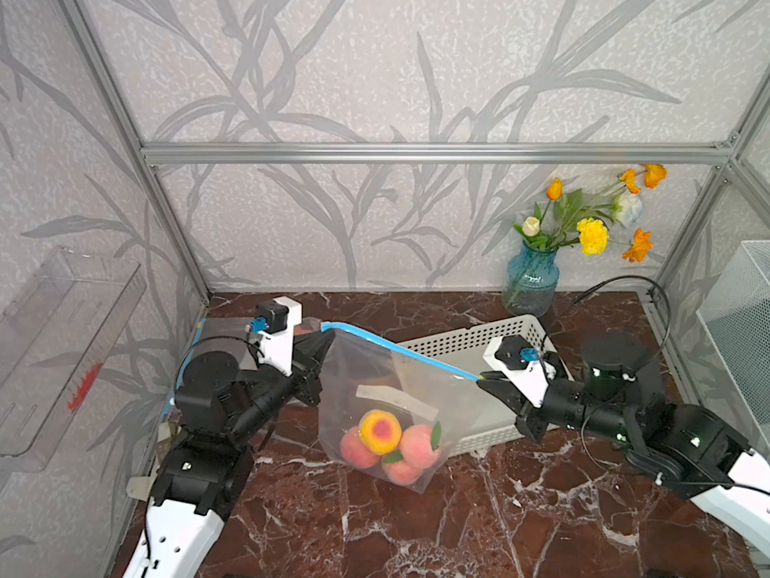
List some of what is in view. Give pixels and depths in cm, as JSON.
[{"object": "blue glass vase", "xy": [533, 276], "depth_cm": 110.9}, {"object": "orange yellow artificial flowers", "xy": [583, 221], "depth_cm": 95.0}]
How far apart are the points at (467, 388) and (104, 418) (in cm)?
69.6
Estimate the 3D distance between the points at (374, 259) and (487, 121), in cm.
42.8
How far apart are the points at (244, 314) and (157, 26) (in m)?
0.609
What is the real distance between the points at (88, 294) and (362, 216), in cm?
56.8
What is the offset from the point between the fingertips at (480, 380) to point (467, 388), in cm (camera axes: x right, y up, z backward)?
-1.7, -1.1, -0.4
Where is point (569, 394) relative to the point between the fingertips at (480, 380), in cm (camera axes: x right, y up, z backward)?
8.7, -0.5, 10.2
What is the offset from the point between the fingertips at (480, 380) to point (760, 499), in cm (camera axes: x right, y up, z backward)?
21.8, -8.4, 22.3
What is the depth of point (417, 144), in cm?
97.2
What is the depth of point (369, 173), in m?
1.026
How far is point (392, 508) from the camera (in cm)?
88.1
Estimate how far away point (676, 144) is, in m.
0.965
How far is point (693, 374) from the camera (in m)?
1.127
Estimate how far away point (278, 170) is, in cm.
101.1
